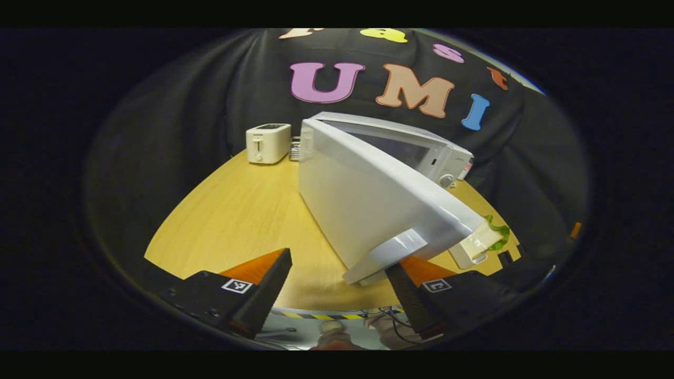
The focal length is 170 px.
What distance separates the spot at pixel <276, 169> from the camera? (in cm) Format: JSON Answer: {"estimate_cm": 54.0}
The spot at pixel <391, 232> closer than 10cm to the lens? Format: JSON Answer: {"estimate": false}
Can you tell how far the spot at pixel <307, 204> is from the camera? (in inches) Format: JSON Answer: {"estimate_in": 15.0}
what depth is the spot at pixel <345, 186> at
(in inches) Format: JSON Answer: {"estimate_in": 7.9}
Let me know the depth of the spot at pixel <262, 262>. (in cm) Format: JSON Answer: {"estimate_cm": 11.2}
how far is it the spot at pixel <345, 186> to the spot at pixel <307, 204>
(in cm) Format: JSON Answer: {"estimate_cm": 19.9}
